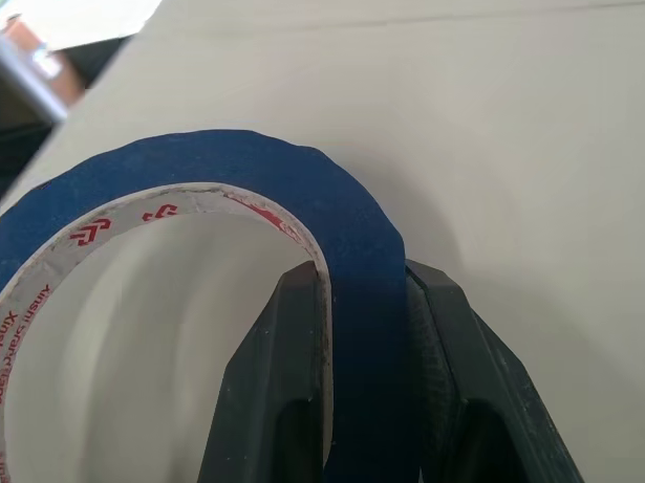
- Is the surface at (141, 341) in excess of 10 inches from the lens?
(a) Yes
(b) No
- b
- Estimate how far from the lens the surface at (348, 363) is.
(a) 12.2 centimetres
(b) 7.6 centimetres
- b
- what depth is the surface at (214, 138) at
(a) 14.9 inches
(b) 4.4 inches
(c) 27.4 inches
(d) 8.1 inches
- b
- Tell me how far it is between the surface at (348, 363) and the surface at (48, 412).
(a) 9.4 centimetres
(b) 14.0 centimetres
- a
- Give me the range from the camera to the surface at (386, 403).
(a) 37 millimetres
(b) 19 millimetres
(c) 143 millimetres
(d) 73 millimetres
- d
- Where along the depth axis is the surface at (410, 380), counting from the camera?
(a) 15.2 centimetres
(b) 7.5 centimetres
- b
